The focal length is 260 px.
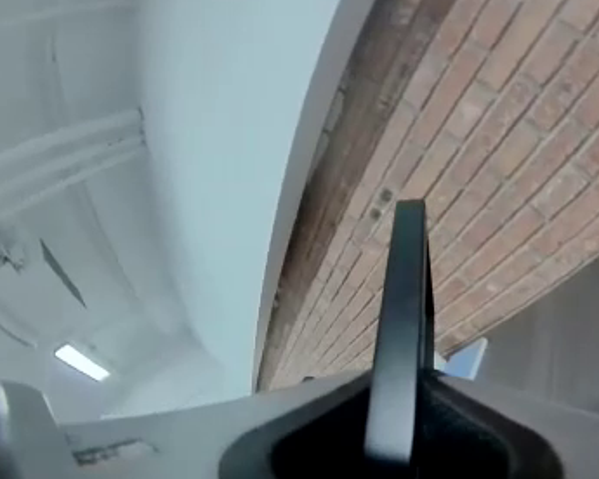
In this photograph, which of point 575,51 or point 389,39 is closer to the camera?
point 575,51

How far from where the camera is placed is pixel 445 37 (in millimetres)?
377

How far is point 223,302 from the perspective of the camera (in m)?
1.86

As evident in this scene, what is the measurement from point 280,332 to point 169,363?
398.0 cm

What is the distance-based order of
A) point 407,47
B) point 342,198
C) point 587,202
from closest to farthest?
point 587,202
point 407,47
point 342,198

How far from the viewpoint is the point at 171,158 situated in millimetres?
1434

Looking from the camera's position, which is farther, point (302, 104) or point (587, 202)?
point (302, 104)

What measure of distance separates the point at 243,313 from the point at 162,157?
3.351 feet

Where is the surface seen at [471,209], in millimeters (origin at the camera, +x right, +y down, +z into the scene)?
(366, -68, 479)

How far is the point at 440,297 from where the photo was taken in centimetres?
64.1

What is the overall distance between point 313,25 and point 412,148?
1.109 feet

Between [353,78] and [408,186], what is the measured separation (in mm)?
304

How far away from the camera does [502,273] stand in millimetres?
470

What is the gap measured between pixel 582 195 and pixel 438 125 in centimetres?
32.8

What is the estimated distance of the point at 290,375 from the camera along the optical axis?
6.746ft

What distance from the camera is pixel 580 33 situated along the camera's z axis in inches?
7.41

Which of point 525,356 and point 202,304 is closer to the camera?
point 525,356

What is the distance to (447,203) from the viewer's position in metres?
0.52

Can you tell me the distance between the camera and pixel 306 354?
5.130 ft

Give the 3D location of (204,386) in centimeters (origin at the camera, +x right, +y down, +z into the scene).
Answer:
(-177.7, 247.1, 440.2)

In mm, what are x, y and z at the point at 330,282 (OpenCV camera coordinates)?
(116, 165, 1013)

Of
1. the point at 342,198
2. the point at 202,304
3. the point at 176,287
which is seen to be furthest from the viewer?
the point at 176,287

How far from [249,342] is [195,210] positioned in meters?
0.97
